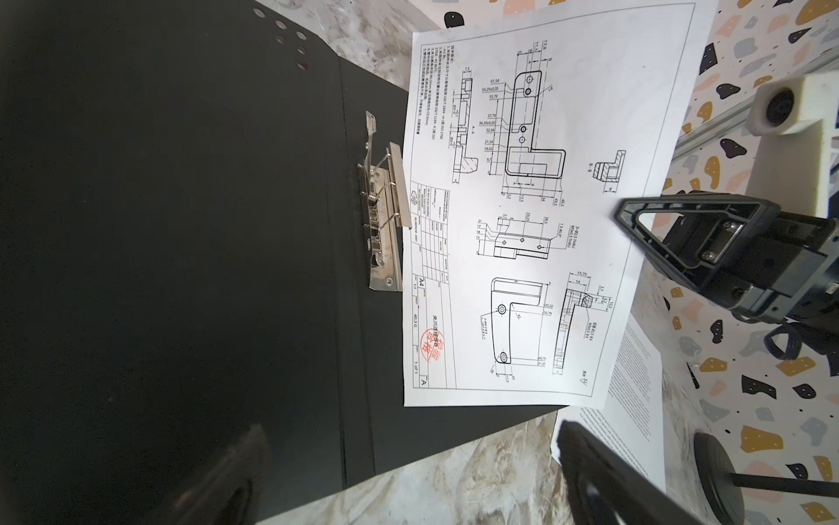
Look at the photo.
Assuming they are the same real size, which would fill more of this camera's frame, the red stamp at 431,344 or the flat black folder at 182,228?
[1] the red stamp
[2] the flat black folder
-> [2]
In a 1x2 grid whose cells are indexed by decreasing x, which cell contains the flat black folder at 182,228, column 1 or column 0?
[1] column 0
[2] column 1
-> [2]
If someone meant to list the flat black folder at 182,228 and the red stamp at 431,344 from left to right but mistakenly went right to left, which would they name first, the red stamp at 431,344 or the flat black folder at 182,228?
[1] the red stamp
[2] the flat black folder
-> [1]
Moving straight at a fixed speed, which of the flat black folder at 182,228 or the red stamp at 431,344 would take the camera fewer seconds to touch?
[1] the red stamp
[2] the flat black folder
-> [2]
